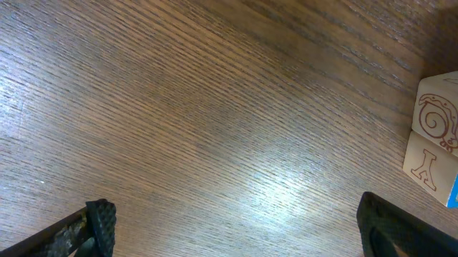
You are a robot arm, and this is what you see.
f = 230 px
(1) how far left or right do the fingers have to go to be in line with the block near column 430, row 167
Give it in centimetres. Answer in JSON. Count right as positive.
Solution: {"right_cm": 10.6}
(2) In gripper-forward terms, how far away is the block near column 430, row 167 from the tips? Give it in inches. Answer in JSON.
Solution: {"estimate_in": 1.1}
